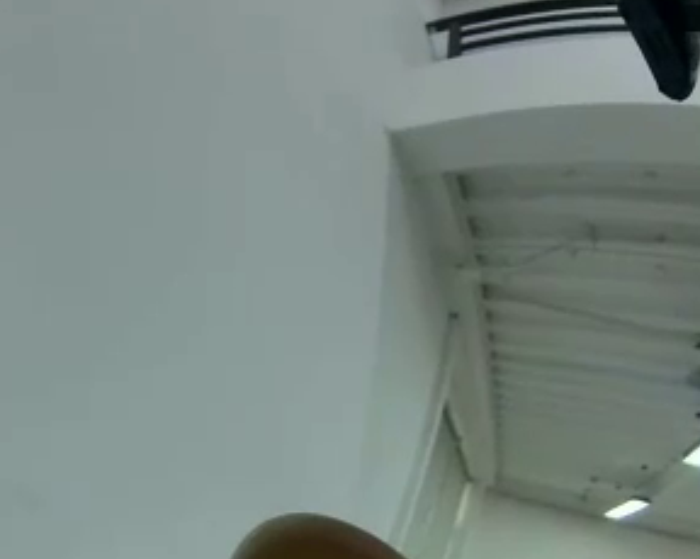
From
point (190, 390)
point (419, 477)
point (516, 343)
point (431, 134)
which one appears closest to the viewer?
point (190, 390)

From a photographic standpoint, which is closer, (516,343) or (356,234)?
(356,234)

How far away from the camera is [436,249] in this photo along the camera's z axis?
1774 mm

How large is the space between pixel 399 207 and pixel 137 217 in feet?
3.398

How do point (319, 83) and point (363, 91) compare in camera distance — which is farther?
point (363, 91)

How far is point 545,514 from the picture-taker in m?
4.128

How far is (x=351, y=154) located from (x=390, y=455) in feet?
3.432

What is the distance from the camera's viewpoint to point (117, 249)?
0.434 m

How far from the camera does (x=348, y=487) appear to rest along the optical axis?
102.9cm

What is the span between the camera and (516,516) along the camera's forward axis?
13.812 feet

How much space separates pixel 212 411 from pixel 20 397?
32.3 centimetres

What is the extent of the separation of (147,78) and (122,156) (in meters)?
0.144

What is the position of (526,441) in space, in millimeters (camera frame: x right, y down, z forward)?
(1898, 1507, 3629)

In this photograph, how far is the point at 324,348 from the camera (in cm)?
89.5

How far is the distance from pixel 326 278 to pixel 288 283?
15.9 centimetres

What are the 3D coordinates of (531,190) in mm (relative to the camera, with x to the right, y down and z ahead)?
(752, -386, 1625)

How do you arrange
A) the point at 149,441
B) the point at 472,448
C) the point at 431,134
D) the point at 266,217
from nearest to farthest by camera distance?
1. the point at 149,441
2. the point at 266,217
3. the point at 431,134
4. the point at 472,448

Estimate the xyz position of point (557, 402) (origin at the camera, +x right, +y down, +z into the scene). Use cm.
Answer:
(169.3, 84.9, 285.4)

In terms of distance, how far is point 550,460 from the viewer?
3773 millimetres

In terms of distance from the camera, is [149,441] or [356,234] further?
[356,234]

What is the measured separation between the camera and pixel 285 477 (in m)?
0.733

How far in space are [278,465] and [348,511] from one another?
0.487 m

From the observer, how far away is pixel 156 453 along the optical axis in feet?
1.461
